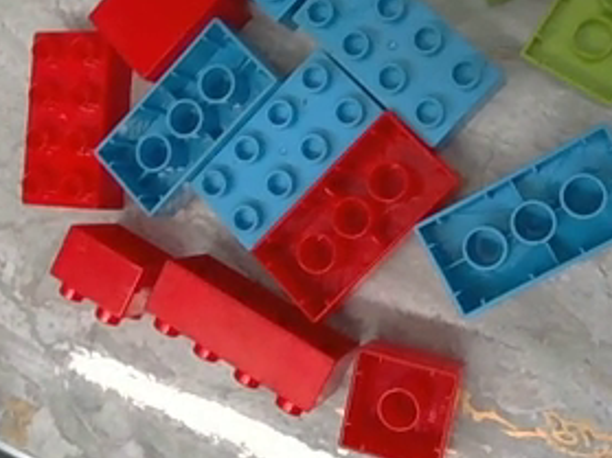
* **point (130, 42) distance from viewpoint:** 280mm.
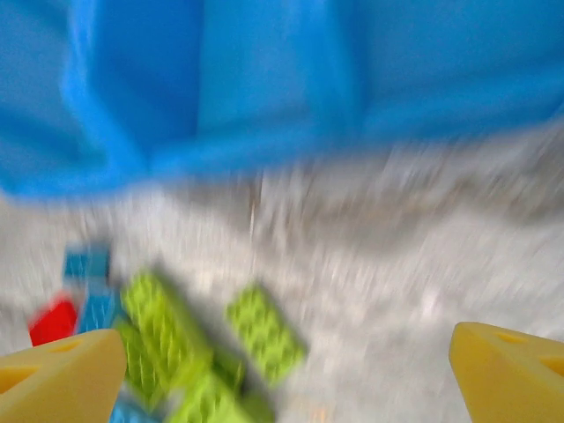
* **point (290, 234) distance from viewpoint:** 258mm.
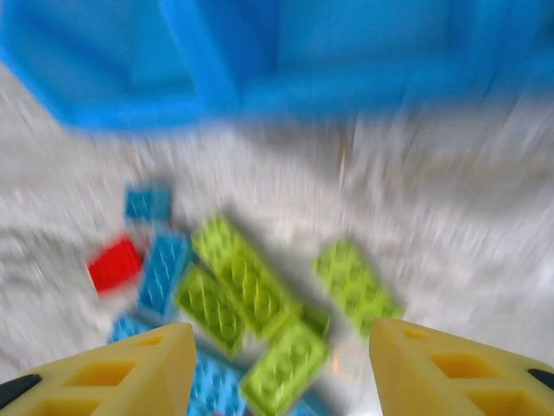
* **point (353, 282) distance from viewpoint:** 225mm.
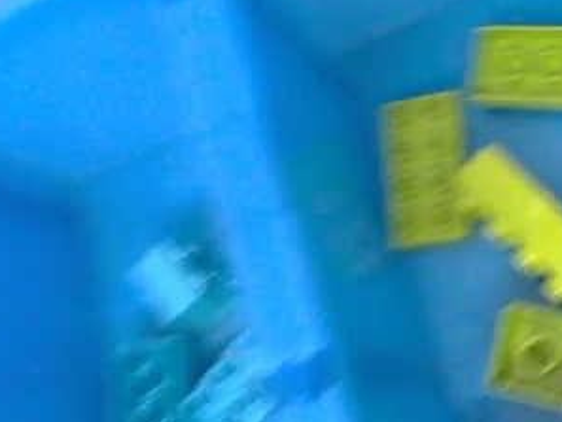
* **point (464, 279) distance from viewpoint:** 294mm.
